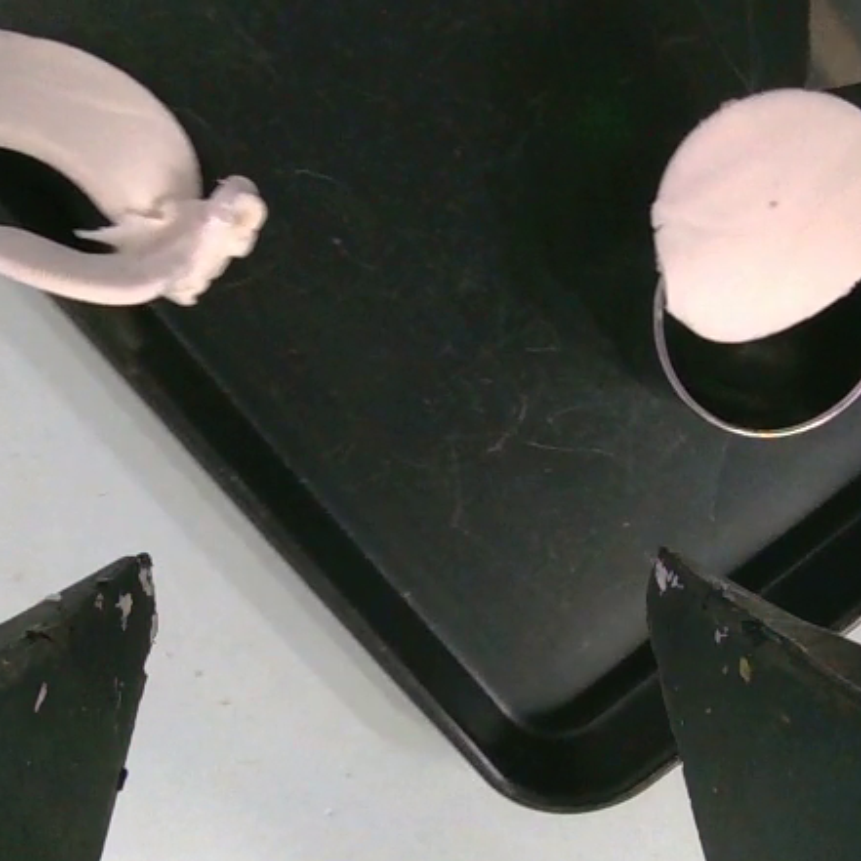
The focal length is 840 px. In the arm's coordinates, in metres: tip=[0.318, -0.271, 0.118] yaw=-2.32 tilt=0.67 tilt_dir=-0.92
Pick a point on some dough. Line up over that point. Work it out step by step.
Dough: at (778, 204)
Going straight down, the gripper lands at: (357, 458)
Offset right in the picture ≈ 0.104 m
Offset up in the picture ≈ 0.071 m
Picture right, in the arm's axes = (cos(yaw), sin(yaw)) = (cos(-2.32), sin(-2.32)) = (-0.681, -0.732)
Picture up, in the arm's axes = (-sin(yaw), cos(yaw)) = (0.732, -0.681)
Move = offset right × picture right + offset up × picture up = 0.104 × (-0.681, -0.732) + 0.071 × (0.732, -0.681) = (-0.019, -0.124) m
Goal = tip + move = (0.318, -0.271) + (-0.019, -0.124) = (0.299, -0.395) m
Distance to move = √((-0.019)² + (-0.124)²) = 0.125 m
Lined up already (within 0.02 m)? 0.125 ≥ 0.02, so no
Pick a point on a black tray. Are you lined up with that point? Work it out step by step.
Black tray: at (399, 381)
Going straight down, the gripper lands at: (357, 458)
Offset right in the picture ≈ 0.013 m
Offset up in the picture ≈ 0.023 m
Picture right, in the arm's axes = (cos(yaw), sin(yaw)) = (cos(-2.32), sin(-2.32)) = (-0.681, -0.732)
Picture up, in the arm's axes = (-sin(yaw), cos(yaw)) = (0.732, -0.681)
Move = offset right × picture right + offset up × picture up = 0.013 × (-0.681, -0.732) + 0.023 × (0.732, -0.681) = (0.008, -0.025) m
Goal = tip + move = (0.318, -0.271) + (0.008, -0.025) = (0.326, -0.296) m
Distance to move = √(0.008² + (-0.025)²) = 0.026 m
Lined up (within 0.02 m)? 0.026 ≥ 0.02, so no
